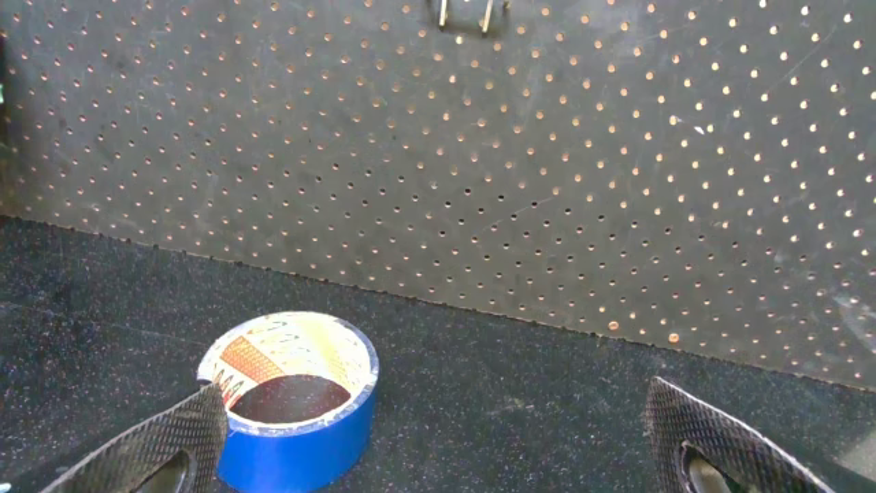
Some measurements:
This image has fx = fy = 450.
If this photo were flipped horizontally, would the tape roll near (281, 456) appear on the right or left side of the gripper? Right
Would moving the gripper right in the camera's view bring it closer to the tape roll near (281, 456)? No
